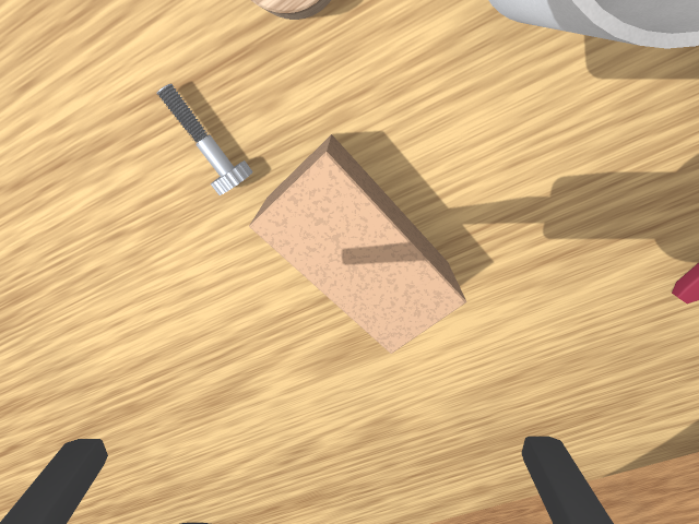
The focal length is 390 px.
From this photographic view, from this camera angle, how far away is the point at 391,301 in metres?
0.174

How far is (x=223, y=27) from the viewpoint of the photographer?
16.1 centimetres

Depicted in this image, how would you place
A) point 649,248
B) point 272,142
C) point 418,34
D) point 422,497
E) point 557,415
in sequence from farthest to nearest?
point 422,497
point 557,415
point 649,248
point 272,142
point 418,34

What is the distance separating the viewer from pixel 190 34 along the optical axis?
0.163m

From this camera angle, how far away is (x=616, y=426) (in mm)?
268

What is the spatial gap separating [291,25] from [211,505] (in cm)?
34.4

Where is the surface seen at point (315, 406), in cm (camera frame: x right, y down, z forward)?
(-2.3, 9.8, 26.2)

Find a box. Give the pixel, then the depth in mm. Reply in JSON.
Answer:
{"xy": [358, 248], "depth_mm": 162}

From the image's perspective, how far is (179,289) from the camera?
8.67 inches

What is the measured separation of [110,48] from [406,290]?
6.46 inches

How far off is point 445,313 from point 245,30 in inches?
5.88

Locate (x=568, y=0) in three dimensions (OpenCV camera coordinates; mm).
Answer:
(50, -59, 88)

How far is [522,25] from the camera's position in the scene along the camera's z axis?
0.160m

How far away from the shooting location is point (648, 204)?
195mm

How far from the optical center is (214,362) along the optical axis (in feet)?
0.803

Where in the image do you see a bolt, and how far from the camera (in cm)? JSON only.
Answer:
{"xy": [205, 143], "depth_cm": 17.0}

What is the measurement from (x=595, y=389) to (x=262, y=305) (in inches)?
8.67

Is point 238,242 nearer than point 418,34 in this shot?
No

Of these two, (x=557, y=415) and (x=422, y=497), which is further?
(x=422, y=497)
